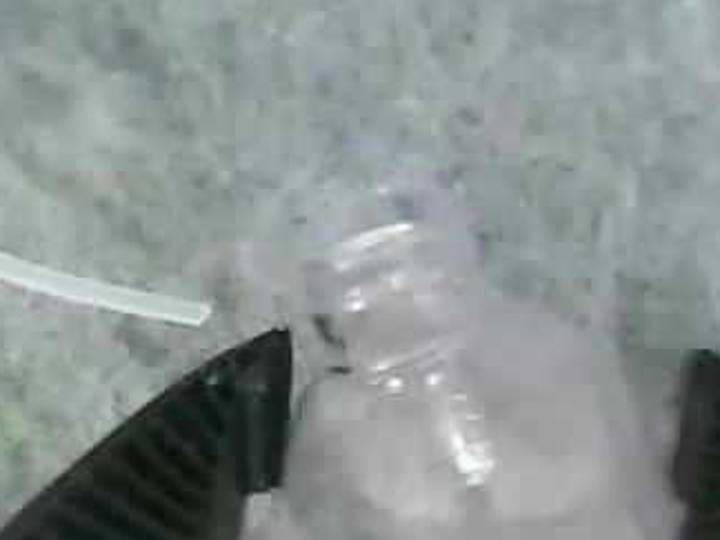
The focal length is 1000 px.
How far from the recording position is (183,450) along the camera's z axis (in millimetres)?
111

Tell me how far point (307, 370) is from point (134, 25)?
0.047 m

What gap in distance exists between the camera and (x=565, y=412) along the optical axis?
4.79 inches

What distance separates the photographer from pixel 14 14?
0.120 metres

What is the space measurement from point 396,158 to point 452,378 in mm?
27

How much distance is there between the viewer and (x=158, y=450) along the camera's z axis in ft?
0.362

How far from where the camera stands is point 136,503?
4.06 inches

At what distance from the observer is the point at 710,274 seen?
0.119 meters

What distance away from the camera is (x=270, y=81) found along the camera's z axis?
11.8 cm

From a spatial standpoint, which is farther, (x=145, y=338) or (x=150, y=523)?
(x=145, y=338)

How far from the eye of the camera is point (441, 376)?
4.81 inches

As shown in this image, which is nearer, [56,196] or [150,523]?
[150,523]

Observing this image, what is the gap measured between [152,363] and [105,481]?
3.7cm

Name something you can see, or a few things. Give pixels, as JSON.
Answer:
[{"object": "clear uncapped bottle", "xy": [445, 430]}]

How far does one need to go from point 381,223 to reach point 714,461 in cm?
4.7

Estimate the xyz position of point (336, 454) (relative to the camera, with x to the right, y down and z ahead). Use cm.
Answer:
(-0.3, 2.3, 12.8)

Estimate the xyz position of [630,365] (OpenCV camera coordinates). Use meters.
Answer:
(0.034, 0.012, 0.126)
